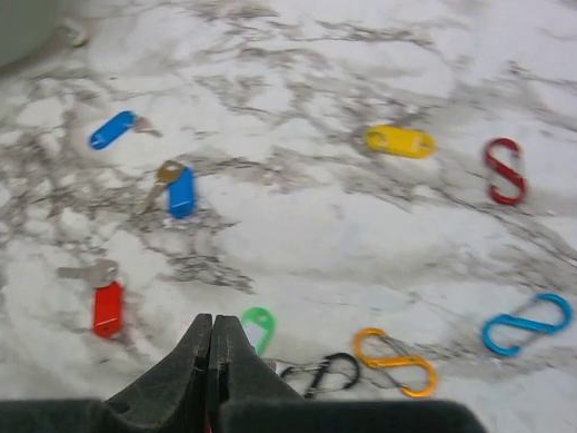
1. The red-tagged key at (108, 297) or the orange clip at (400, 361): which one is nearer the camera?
The orange clip
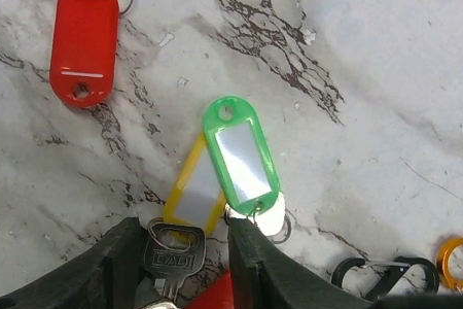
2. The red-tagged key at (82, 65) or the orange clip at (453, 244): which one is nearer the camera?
The red-tagged key
